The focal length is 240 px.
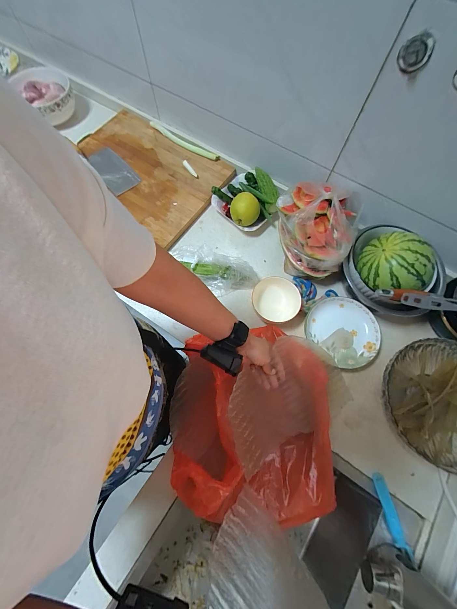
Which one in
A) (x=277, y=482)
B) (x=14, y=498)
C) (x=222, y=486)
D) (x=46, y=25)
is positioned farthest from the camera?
(x=46, y=25)

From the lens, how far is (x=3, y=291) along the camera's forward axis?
150mm

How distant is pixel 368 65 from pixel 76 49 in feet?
2.784

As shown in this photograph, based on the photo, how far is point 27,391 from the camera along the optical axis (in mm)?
166

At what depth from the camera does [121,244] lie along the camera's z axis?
25.5cm

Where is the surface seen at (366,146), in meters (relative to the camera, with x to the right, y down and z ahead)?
(0.316, -0.364, 0.562)

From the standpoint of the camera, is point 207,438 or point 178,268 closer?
point 178,268

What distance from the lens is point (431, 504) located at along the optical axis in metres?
0.506

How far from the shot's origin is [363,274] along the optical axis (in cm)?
57.7

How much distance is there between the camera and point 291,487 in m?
0.486

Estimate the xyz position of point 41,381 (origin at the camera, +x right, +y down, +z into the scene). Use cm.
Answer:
(-13.1, 5.4, 17.1)

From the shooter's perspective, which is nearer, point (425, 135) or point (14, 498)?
point (14, 498)

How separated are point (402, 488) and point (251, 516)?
39.1cm

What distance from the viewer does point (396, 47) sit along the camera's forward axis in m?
0.387

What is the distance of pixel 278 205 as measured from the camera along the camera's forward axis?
596 mm

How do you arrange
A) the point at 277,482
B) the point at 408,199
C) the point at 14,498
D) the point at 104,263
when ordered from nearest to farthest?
the point at 14,498
the point at 104,263
the point at 277,482
the point at 408,199

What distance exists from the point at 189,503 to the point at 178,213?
2.247 ft

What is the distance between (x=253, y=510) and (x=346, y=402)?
341 mm

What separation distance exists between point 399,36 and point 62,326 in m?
0.607

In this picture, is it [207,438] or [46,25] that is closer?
[207,438]

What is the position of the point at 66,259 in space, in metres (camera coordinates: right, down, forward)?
(-0.118, -0.033, 0.178)

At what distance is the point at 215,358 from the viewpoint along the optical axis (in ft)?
1.432

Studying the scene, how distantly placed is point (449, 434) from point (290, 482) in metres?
0.329
